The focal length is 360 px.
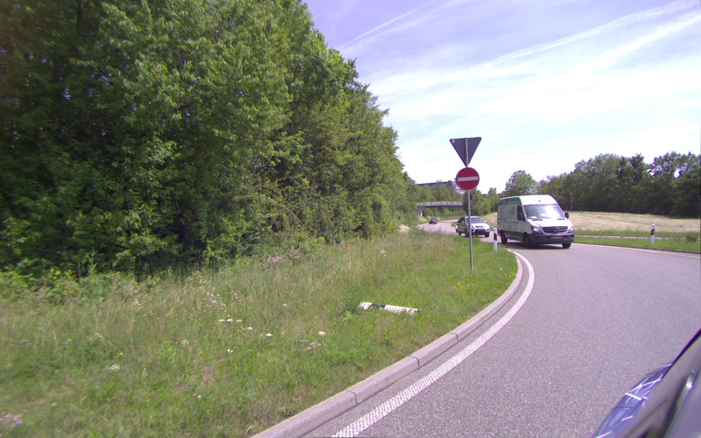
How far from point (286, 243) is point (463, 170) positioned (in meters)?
8.08

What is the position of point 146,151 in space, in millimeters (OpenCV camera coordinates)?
(-4800, -1468, 8737)

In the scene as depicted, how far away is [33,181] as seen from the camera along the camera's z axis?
27.6 feet

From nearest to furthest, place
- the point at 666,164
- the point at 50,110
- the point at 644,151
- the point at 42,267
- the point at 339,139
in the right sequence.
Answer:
1. the point at 42,267
2. the point at 50,110
3. the point at 339,139
4. the point at 666,164
5. the point at 644,151

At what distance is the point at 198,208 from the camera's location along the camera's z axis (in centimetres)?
984

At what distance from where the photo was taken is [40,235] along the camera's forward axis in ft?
24.6

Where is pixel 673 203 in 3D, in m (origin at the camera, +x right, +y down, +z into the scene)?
(52.92, -1.76, 58.51)

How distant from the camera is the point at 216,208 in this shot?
11.1m

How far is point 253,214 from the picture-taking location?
12877mm

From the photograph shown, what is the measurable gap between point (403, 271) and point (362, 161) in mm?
16517

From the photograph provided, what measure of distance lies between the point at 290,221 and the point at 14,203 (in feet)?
32.6

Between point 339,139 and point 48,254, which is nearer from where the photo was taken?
point 48,254

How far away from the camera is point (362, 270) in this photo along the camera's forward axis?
25.7ft

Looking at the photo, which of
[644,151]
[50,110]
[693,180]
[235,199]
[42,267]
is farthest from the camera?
[644,151]

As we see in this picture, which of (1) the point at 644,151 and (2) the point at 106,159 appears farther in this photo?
(1) the point at 644,151

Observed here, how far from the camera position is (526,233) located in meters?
17.9

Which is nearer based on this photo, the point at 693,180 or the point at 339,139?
the point at 339,139

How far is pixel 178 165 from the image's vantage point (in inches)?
396

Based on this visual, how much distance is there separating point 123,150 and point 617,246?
19.0 metres

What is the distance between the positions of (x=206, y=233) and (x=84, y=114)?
415 centimetres

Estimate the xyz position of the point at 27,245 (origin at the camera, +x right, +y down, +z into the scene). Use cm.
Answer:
(-659, 61, 749)

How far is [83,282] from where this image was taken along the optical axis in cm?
751

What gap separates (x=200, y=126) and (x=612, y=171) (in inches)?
3382
